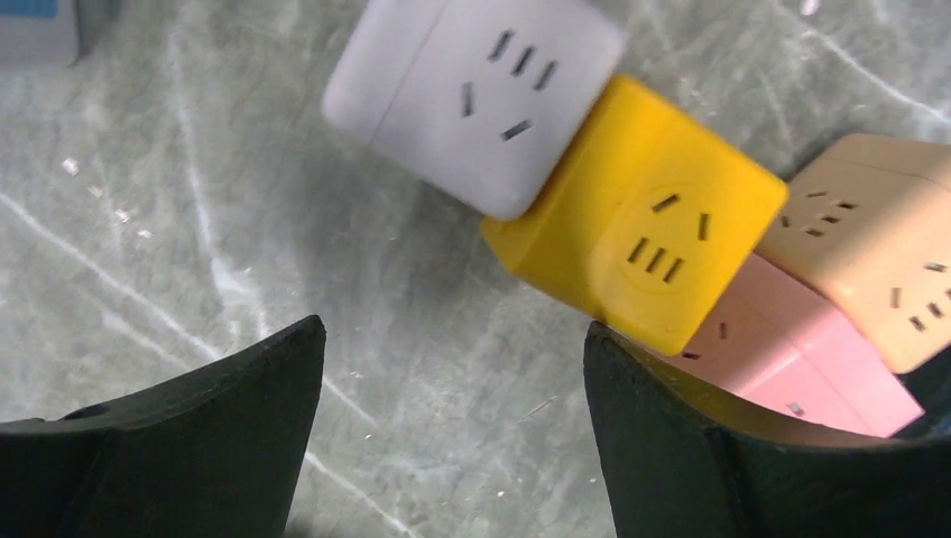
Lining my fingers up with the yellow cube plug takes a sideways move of 4.9 centimeters to the right.
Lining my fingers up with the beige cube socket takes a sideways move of 12.4 centimeters to the right.
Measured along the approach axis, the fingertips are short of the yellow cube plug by 0.8 centimeters.
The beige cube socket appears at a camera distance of 14.7 centimeters.
